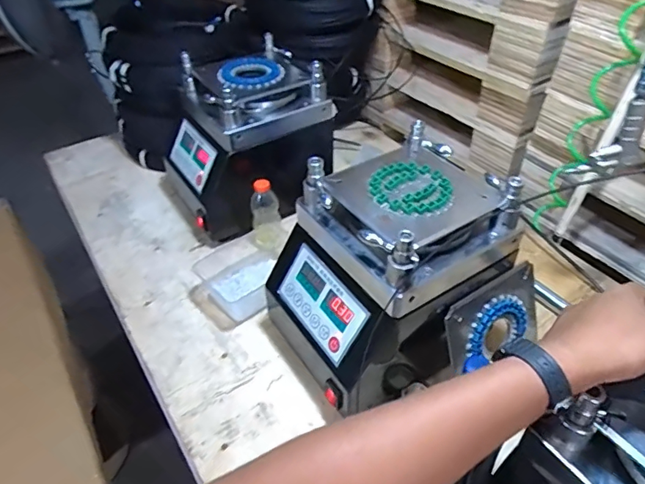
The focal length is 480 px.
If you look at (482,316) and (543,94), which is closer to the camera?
(482,316)

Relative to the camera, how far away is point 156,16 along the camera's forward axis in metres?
1.13

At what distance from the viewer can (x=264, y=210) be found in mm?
901

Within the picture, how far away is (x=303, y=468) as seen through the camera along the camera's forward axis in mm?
292

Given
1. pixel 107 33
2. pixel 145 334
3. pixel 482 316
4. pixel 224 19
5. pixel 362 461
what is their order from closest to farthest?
1. pixel 362 461
2. pixel 482 316
3. pixel 145 334
4. pixel 107 33
5. pixel 224 19

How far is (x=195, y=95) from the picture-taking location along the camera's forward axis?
3.113ft

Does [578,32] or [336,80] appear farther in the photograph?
[336,80]

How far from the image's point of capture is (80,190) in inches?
44.61

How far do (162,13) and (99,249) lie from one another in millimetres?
599

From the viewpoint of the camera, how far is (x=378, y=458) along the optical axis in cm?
29.6

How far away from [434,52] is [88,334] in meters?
1.48

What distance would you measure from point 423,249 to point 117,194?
824 mm

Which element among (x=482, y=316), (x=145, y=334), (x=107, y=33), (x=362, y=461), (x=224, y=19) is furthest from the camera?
(x=224, y=19)

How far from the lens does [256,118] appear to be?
2.843 ft

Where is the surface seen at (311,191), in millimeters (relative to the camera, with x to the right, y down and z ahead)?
(-14, -67, 630)

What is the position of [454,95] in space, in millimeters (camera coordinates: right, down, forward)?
(352, -393, 1265)

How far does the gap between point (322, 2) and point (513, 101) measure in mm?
481

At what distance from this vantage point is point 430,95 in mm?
1286

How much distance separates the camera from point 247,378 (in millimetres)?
720

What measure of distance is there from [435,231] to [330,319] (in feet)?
0.60

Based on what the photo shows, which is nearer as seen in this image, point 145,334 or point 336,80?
point 145,334

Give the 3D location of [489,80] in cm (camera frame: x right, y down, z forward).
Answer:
(37.7, -36.3, 106.6)

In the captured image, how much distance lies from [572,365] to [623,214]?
0.73 meters
